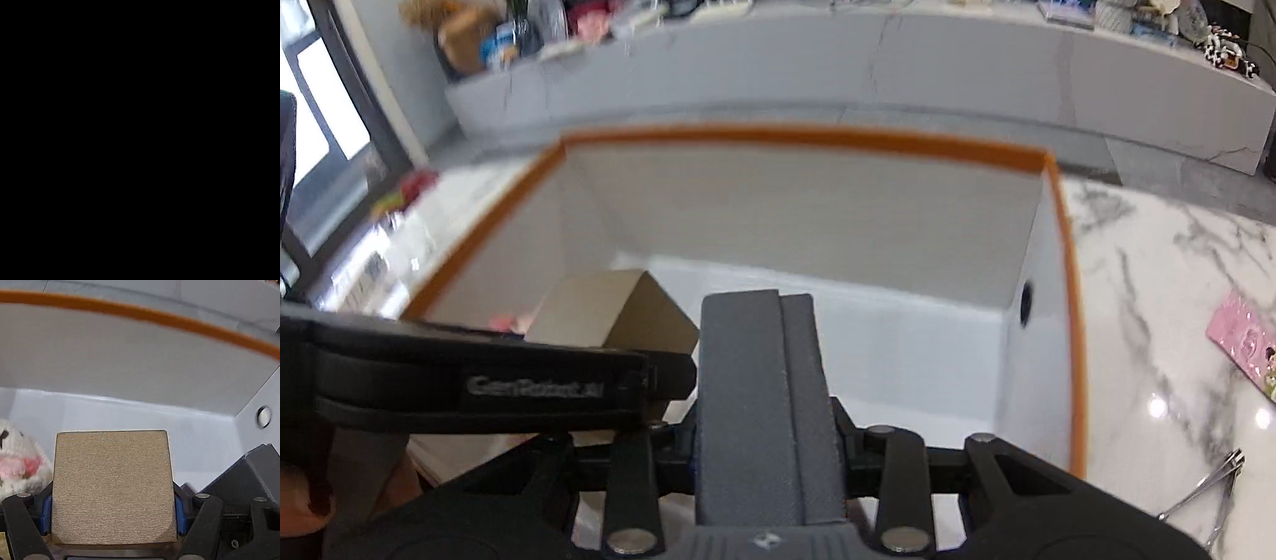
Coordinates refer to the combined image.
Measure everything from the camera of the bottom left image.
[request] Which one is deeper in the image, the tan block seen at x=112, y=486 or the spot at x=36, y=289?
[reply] the spot at x=36, y=289
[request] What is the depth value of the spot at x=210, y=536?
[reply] about 72 mm
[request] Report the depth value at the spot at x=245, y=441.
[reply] about 291 mm
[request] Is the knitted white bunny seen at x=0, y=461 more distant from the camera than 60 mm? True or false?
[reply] true
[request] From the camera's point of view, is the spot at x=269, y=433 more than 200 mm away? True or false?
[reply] true
